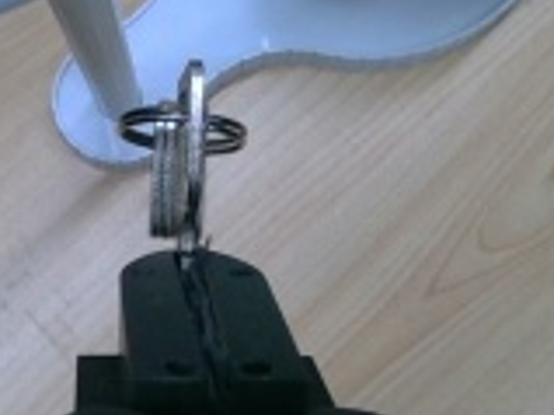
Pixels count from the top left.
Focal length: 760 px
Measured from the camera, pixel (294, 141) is 34.2 cm away.
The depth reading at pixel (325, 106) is 34.7 cm.
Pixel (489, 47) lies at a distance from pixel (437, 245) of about 8.9 cm.
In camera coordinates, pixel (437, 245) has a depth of 34.2 cm.
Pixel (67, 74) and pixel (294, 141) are 10.2 cm apart.
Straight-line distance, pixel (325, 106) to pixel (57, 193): 12.3 cm.
